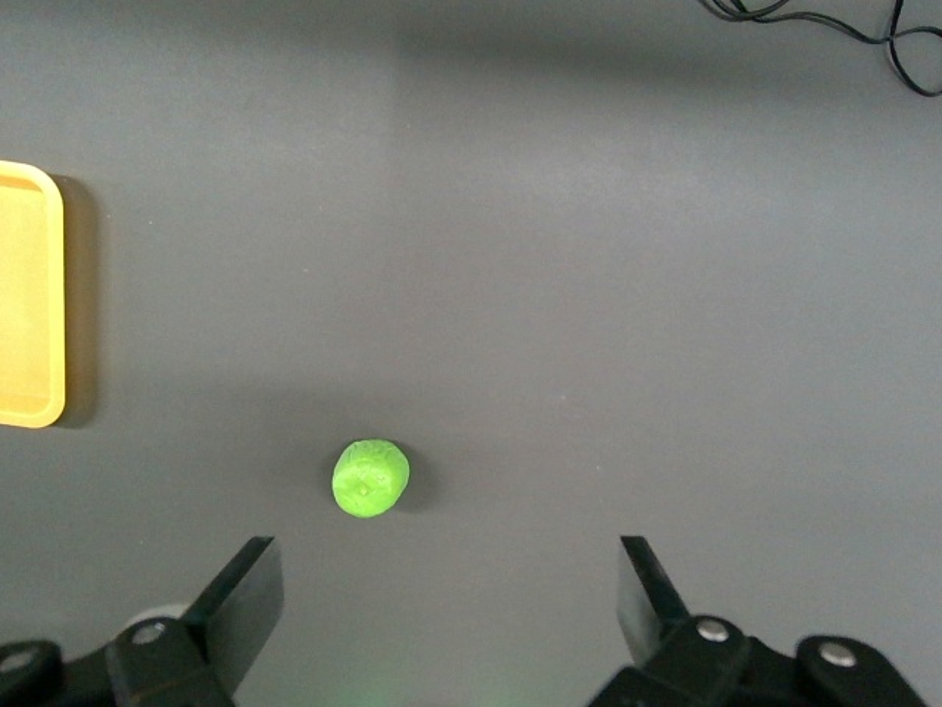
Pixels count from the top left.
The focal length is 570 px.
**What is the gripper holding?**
Nothing

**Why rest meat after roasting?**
Resting lets the juices settle so the meat stays moist when cut.

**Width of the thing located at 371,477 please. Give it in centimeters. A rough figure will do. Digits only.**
8

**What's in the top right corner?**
A black cable

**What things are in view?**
Yellow tray, green round object, black cable, gripper fingers

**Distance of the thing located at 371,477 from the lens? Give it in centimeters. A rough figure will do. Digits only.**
54

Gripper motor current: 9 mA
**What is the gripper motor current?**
The gripper motor current is 9 mA.

